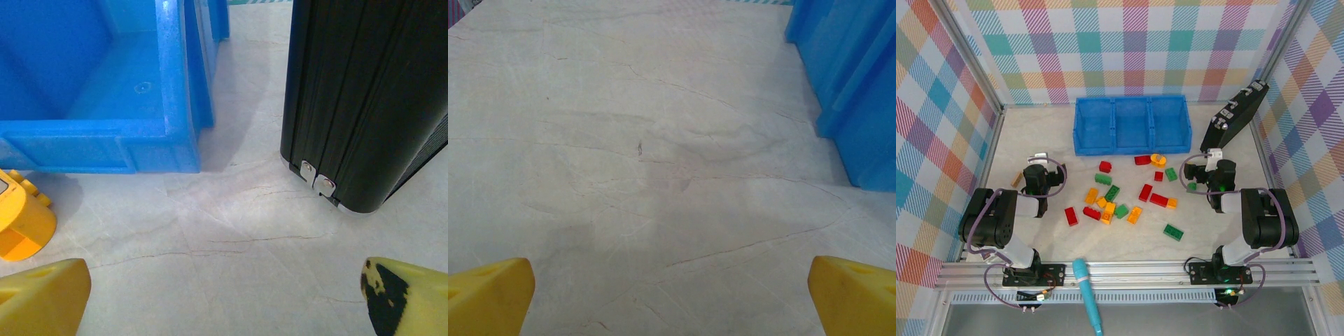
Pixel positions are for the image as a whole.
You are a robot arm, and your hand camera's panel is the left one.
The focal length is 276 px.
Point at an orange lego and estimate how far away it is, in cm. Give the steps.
Position in the image: (21, 224)
Edge pixels: (28, 180), (28, 257)
Span in pixels = 257 − 180 = 77 px
Actual span ≈ 4.7 cm
Distance from the camera = focal length × actual span / span in pixels = 276 × 4.7 / 77 = 16.8 cm
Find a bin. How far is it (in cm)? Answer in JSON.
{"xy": [105, 105], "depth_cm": 24.9}
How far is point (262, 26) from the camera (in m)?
0.31
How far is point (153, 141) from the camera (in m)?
0.15
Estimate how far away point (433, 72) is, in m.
0.08
